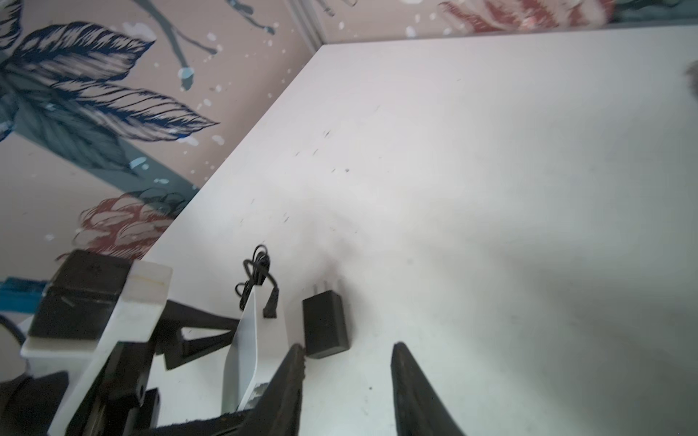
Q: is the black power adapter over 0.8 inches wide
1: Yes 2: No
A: 1
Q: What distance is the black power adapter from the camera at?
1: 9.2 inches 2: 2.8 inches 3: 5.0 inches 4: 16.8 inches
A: 1
